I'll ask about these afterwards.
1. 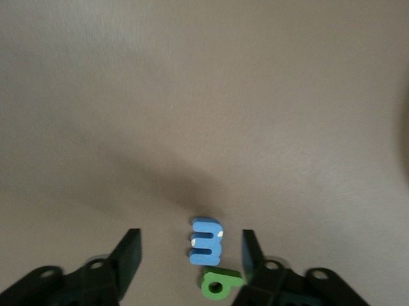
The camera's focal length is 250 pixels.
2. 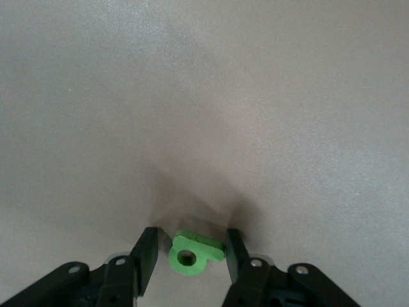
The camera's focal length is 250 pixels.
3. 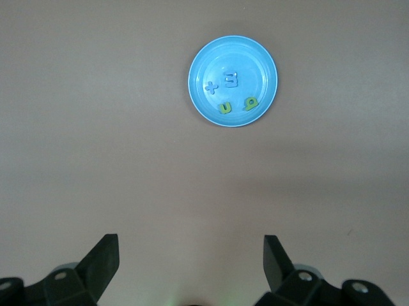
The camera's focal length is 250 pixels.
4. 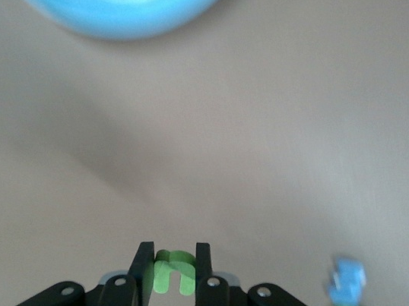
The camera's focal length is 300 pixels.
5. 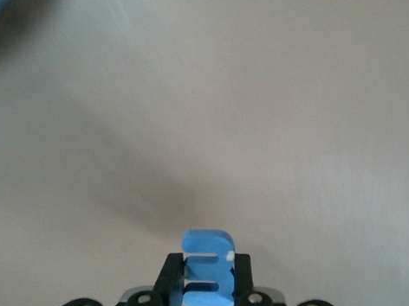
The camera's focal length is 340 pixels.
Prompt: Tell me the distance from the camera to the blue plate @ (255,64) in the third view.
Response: ~558 millimeters

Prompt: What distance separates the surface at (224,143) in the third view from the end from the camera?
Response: ~602 millimeters

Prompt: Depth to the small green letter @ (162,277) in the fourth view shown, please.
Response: ~155 millimeters

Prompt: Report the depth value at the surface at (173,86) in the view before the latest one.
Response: ~233 millimeters

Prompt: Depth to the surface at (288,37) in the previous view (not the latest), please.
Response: ~226 millimeters

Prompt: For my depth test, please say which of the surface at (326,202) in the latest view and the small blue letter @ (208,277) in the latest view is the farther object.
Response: The surface at (326,202) in the latest view

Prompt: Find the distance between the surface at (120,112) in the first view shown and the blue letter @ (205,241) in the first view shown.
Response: ~116 millimeters

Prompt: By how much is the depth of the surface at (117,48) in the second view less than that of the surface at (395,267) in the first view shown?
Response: 72 millimeters

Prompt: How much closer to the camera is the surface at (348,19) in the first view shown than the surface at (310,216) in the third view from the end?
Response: 446 millimeters

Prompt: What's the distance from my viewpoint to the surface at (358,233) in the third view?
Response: ~624 millimeters

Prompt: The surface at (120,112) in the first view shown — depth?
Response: ~180 millimeters

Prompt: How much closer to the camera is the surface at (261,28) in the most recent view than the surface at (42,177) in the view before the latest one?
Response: 50 millimeters

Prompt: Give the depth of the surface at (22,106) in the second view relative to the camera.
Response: ~150 millimeters

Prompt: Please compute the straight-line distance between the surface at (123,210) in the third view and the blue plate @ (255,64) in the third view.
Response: ~490 millimeters

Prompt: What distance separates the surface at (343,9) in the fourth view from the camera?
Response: ~222 millimeters

